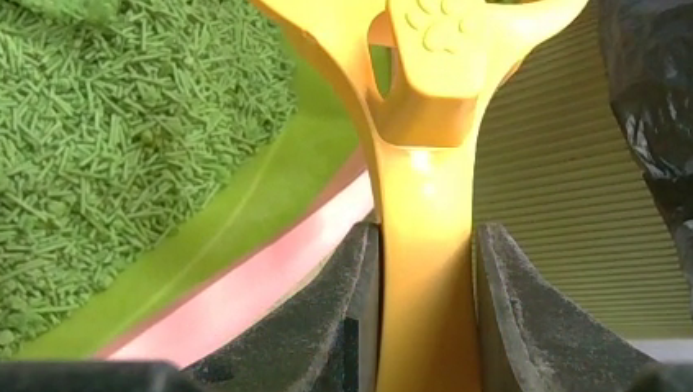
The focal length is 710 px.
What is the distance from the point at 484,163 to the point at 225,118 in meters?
0.132

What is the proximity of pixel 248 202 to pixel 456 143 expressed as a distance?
0.677ft

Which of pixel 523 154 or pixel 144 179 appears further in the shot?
pixel 523 154

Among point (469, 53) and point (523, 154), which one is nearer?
point (469, 53)

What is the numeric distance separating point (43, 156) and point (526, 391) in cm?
25.5

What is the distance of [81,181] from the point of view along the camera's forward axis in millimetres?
290

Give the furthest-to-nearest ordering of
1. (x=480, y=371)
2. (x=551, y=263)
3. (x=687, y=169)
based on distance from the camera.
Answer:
(x=551, y=263), (x=687, y=169), (x=480, y=371)

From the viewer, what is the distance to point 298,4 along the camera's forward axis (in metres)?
0.150

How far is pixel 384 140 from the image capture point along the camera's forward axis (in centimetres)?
14.2

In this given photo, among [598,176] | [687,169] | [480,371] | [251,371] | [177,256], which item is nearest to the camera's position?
[251,371]

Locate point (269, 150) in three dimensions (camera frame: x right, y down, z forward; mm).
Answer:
(-38, -24, 371)

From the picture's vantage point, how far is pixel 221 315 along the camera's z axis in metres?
0.205

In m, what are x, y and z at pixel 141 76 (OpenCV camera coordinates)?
(-0.085, -0.051, 0.312)

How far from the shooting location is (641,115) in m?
0.260

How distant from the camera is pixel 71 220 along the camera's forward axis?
0.289 meters

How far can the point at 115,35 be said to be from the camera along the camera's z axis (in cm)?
30.6

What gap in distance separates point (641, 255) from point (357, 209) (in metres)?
0.194

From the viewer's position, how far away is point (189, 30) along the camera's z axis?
0.335 meters

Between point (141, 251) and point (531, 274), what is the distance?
23.2 centimetres

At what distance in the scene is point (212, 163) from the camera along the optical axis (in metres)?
0.342

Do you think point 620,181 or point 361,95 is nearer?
point 361,95

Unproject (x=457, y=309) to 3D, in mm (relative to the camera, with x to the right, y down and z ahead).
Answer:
(21, 21, 132)

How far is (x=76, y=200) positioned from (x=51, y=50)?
6.1 cm
